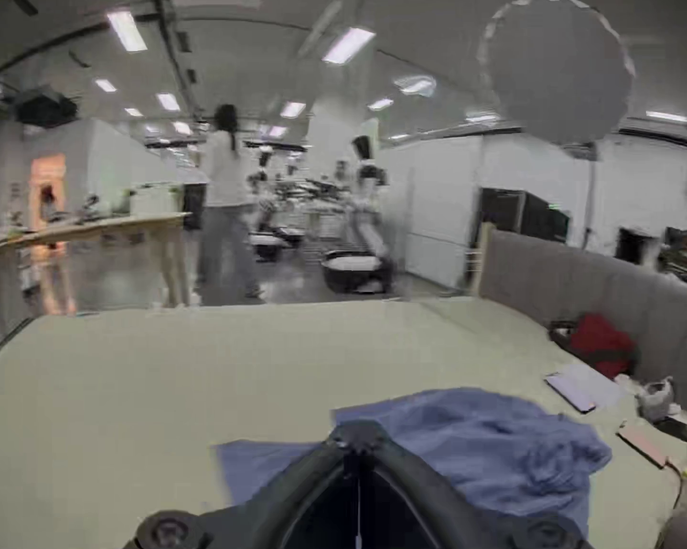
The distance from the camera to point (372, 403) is 47.8 cm.
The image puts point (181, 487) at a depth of 24.5 cm.
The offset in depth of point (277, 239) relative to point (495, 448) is 340.1 cm.
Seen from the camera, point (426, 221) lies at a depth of 320.1 cm.
